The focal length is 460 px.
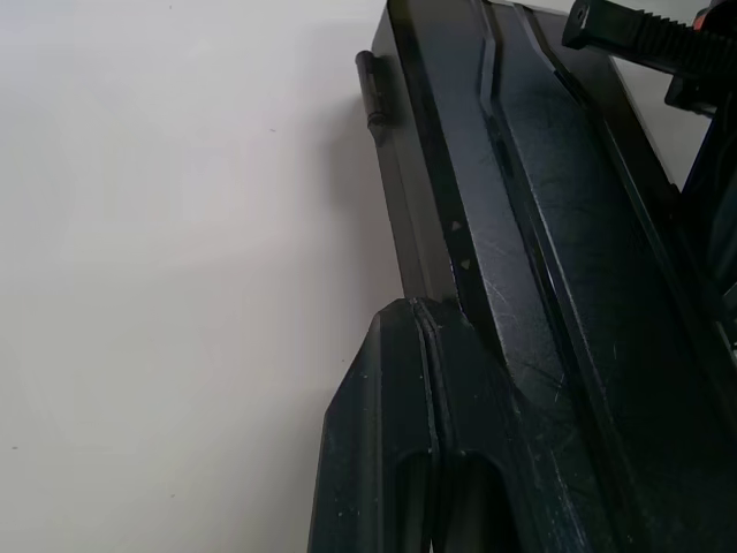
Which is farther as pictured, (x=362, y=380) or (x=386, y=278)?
(x=386, y=278)

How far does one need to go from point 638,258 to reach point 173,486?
120 millimetres

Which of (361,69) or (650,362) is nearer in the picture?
(650,362)

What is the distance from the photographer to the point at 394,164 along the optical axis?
127 millimetres

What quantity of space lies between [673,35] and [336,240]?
113 millimetres

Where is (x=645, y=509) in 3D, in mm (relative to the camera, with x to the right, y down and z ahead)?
(49, 41, 80)

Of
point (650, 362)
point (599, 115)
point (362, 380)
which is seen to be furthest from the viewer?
point (599, 115)

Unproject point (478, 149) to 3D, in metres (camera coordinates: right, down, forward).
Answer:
(0.028, -0.033, 0.114)

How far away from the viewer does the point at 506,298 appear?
94 mm

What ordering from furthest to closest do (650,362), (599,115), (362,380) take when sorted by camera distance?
(599,115) → (650,362) → (362,380)

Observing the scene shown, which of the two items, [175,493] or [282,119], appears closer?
[175,493]

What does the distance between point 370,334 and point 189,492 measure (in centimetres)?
6.0

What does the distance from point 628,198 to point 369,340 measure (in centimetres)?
8.5

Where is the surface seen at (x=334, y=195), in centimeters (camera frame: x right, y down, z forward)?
(-1.1, -2.6, 14.3)

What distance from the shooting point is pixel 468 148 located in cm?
11.3

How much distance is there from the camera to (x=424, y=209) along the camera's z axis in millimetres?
108

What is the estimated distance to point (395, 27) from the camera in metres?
0.14

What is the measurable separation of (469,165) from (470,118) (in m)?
0.02

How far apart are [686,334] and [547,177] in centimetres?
4.8

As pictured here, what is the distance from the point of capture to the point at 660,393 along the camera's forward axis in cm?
9.2

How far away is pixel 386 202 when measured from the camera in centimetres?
13.2

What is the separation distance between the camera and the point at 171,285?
0.12 m

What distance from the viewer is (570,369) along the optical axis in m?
0.09
